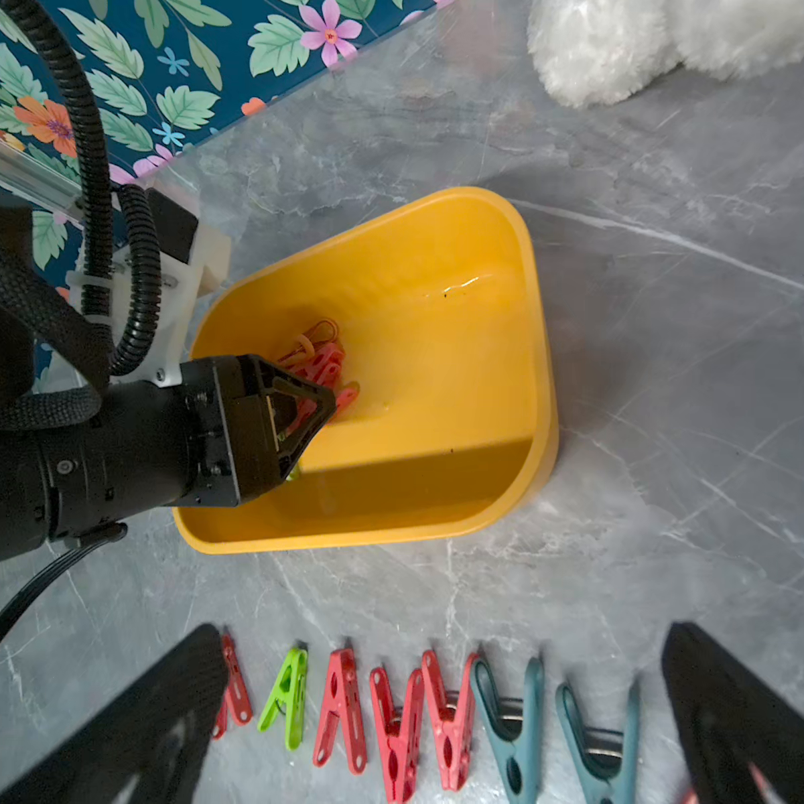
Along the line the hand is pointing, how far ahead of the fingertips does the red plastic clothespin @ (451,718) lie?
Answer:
7.3 cm
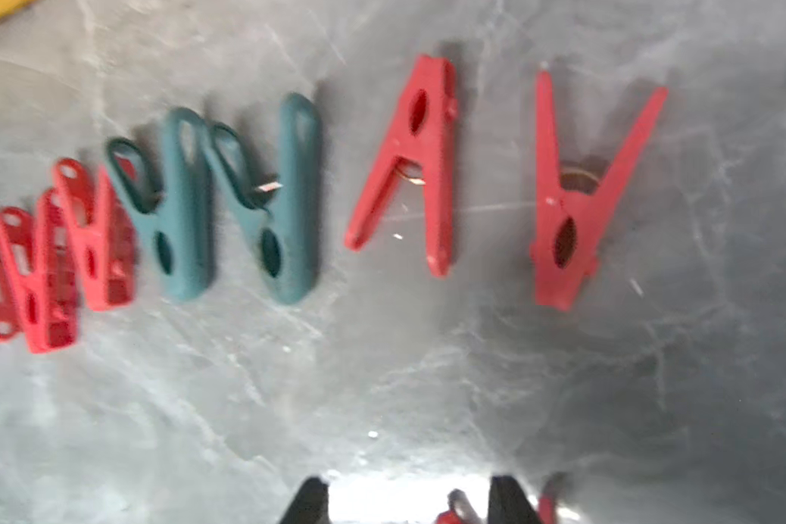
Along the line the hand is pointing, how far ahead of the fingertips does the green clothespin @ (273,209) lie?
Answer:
6.9 cm
